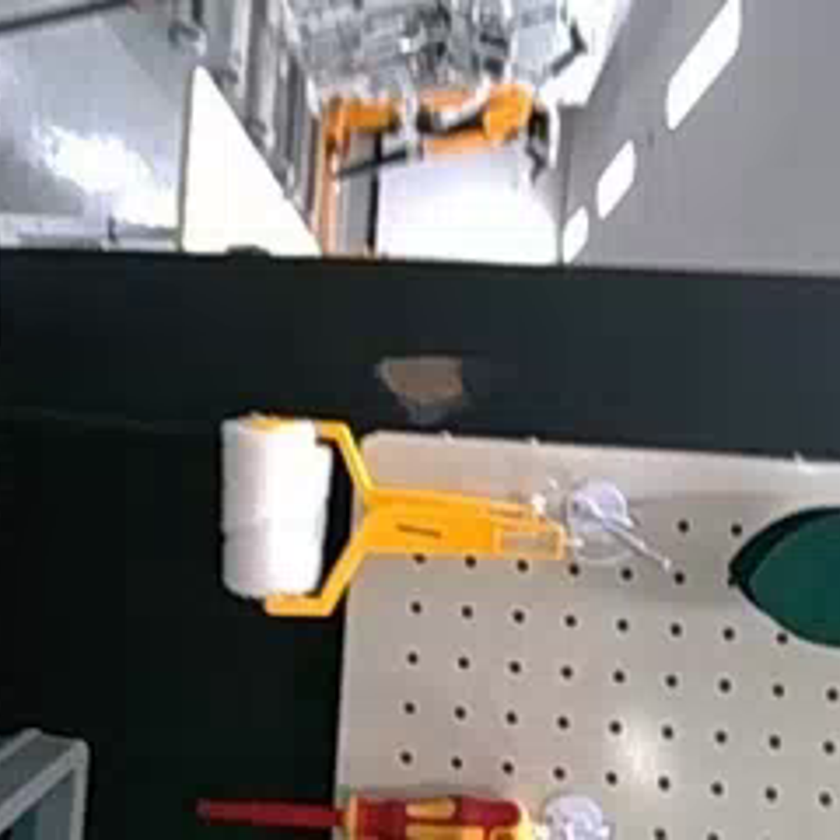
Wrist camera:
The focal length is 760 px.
If the goal is to get the white roll at (x=274, y=460) farther from the photo's vertical midline, should I tap its left or right side? right
If the photo were rotated 360 degrees, which side would the pegboard at (x=551, y=677) end up on, right or left? right
